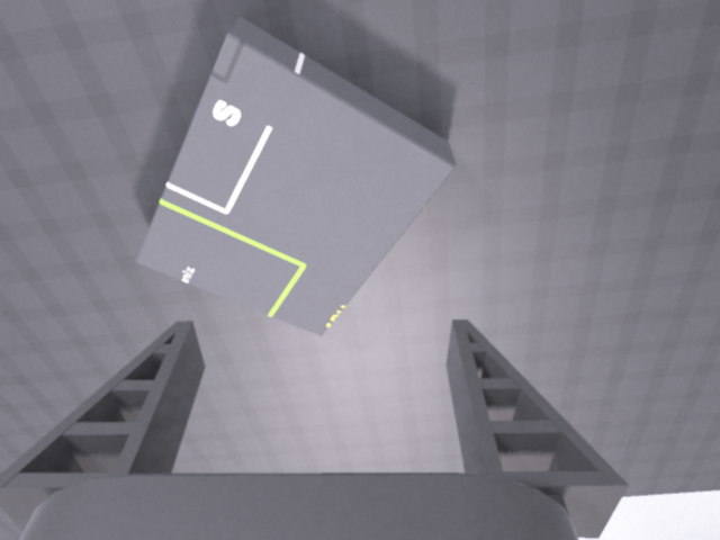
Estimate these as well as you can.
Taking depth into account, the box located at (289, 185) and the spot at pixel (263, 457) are 25.4 cm apart.
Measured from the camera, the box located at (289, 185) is 20.5 cm away.
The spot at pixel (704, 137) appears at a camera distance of 21.8 cm.
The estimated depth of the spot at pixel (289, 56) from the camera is 18.5 cm.
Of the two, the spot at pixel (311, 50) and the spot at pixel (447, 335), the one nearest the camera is the spot at pixel (311, 50).
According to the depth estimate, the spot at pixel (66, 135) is 21.7 cm from the camera.
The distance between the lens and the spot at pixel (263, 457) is 38.1 cm.
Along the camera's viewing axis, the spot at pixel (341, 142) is 19.3 cm out.
